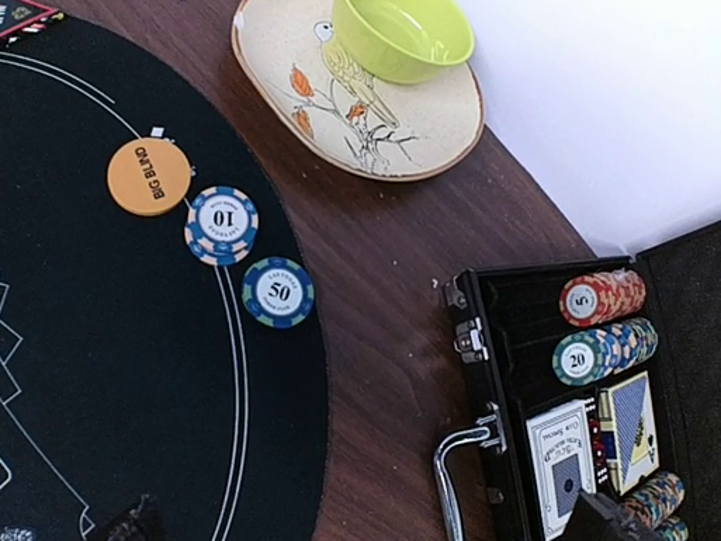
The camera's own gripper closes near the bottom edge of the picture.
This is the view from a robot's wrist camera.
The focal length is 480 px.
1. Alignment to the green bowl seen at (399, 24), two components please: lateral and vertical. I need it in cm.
Right by 2.6 centimeters, then up by 13.4 centimeters
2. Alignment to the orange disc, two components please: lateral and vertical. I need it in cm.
Left by 12.3 centimeters, then up by 4.2 centimeters
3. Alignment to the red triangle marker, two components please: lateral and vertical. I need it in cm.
Left by 23.5 centimeters, then up by 15.8 centimeters
